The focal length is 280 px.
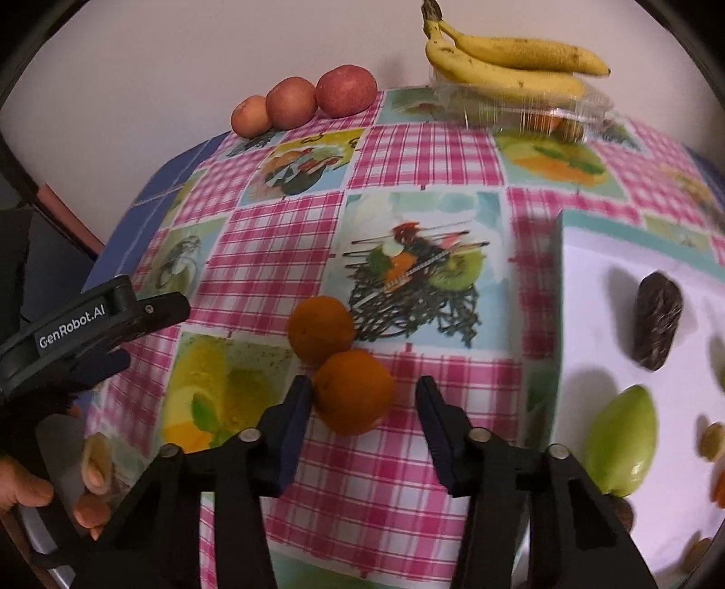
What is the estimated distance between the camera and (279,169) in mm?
254

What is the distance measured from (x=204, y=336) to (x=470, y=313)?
18.5 cm

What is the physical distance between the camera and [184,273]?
0.231m

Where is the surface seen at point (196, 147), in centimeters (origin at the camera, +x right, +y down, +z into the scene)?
(-34.6, -34.3, 43.3)

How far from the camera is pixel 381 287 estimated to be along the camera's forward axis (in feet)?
0.541

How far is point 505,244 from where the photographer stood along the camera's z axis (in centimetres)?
15.3

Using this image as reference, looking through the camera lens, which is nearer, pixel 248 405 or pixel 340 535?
pixel 340 535

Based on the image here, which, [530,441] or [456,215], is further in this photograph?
[456,215]

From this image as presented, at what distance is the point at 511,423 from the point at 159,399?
246 mm

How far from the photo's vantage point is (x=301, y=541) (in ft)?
0.358

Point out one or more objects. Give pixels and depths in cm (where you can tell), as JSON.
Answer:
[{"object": "white tray", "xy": [589, 253], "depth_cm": 13.0}, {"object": "dark date", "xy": [656, 325]}, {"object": "green fruit", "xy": [623, 446]}, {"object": "table", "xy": [408, 149], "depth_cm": 21.3}, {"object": "bananas", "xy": [512, 63]}, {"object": "clear plastic box", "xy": [543, 113]}]

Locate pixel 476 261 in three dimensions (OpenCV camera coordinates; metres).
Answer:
(0.069, -0.030, 0.155)

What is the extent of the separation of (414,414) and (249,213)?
0.727 feet

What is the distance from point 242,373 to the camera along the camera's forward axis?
16.5 cm

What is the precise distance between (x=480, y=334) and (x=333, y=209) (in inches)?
5.50

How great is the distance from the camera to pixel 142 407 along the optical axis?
0.177m

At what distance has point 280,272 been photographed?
0.630ft

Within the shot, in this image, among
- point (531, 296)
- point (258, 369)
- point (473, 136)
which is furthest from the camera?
point (473, 136)
